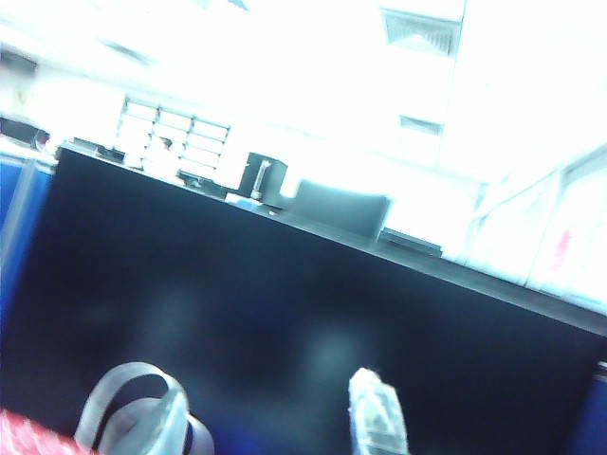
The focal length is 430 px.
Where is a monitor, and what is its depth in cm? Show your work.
Location: (303, 321)
Opposite edges: (19, 278), (568, 440)
Apparent size = √((568 - 19)² + (440 - 278)²) = 572 px
Physical size ≈ 59.6 cm
Distance from the camera = focal length · physical size / apparent size = 430 · 59.6 / 572 = 44.8 cm
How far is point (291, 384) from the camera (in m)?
0.45
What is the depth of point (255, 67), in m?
5.42
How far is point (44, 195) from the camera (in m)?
0.48
